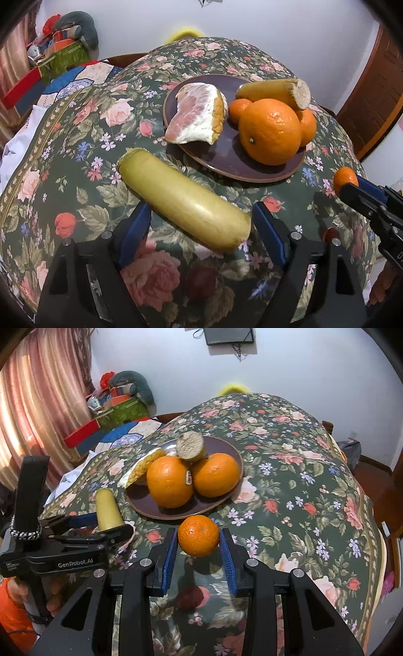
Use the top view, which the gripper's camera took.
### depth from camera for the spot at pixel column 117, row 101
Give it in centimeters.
17.8cm

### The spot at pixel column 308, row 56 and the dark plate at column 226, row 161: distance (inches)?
70.9in

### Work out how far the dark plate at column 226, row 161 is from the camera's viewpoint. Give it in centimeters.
15.3cm

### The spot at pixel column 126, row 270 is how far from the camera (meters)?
0.083m

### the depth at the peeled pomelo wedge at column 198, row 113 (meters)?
0.130m

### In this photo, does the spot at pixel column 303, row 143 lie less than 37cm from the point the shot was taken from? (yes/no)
Yes

